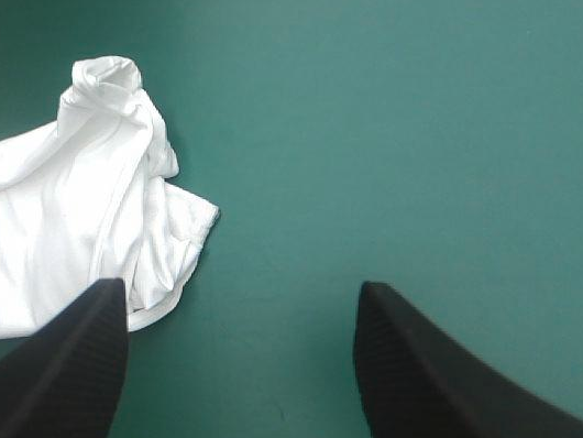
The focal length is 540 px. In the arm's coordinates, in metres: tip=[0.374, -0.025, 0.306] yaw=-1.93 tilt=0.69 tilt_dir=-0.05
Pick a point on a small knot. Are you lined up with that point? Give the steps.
Small knot: at (111, 81)
Going straight down, the gripper lands at: (322, 331)
Gap right in the image ~ -0.125 m
Gap up in the image ~ 0.151 m
Image right, in the arm's axes = (cos(yaw), sin(yaw)) = (cos(-1.93), sin(-1.93)) = (-0.352, -0.936)
Image up, in the arm's axes = (-sin(yaw), cos(yaw)) = (0.936, -0.352)
Move = gap right * image right + gap up * image up = -0.125 * (-0.352, -0.936) + 0.151 * (0.936, -0.352) = (0.185, 0.064) m
Target = tip + move = (0.374, -0.025) + (0.185, 0.064) = (0.559, 0.039) m
Length of the move = sqrt(0.185**2 + 0.064**2) = 0.196 m
Lined up (within 0.02 m)? 0.196 >= 0.02, so no
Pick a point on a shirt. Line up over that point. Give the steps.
Shirt: at (17, 233)
Going straight down, the gripper lands at: (322, 331)
Gap right in the image ~ -0.209 m
Gap up in the image ~ 0.062 m
Image right, in the arm's axes = (cos(yaw), sin(yaw)) = (cos(-1.93), sin(-1.93)) = (-0.352, -0.936)
Image up, in the arm's axes = (-sin(yaw), cos(yaw)) = (0.936, -0.352)
Move = gap right * image right + gap up * image up = -0.209 * (-0.352, -0.936) + 0.062 * (0.936, -0.352) = (0.132, 0.174) m
Target = tip + move = (0.374, -0.025) + (0.132, 0.174) = (0.506, 0.149) m
Length of the move = sqrt(0.132**2 + 0.174**2) = 0.218 m
Lined up to begin with (within 0.02 m)? 0.218 >= 0.02, so no
